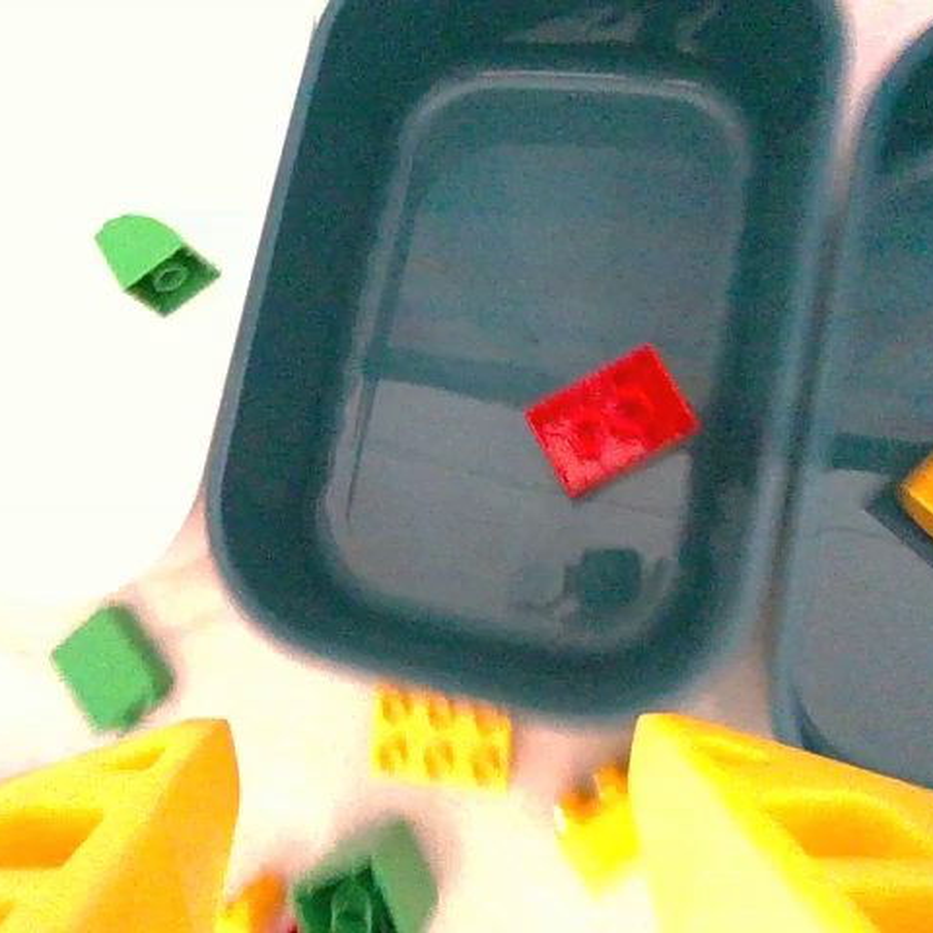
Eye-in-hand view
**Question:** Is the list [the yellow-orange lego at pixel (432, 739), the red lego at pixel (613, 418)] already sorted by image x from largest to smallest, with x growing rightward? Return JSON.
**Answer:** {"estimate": "no"}

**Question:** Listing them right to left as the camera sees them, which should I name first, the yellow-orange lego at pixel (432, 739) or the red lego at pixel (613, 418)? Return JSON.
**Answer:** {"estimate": "the red lego"}

